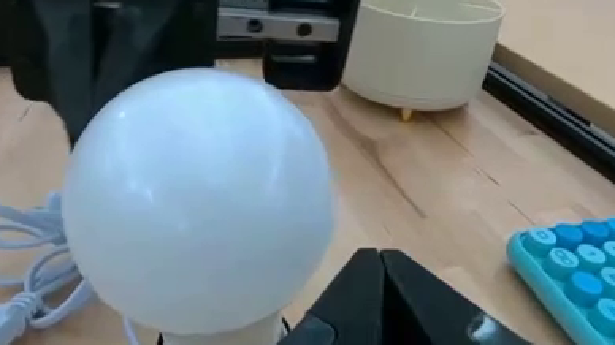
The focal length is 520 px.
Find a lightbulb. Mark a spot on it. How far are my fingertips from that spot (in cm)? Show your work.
Where the fingertips would meet: at (381, 264), depth ≈ 10.9 cm
Lightbulb: at (198, 195), depth ≈ 10.1 cm
Forward = object depth − fingertip depth = 10.1 − 10.9 = -0.8 cm
Right of the fingertips ≈ -3.6 cm
Down from the fingertips ≈ -1.5 cm
Straight-line distance = √(forward² + right² + down²) = √((-0.8)² + (-3.6)² + (-1.5)²) = 4.0 cm
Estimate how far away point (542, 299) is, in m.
0.280
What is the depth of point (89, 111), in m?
0.133
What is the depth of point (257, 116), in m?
0.111
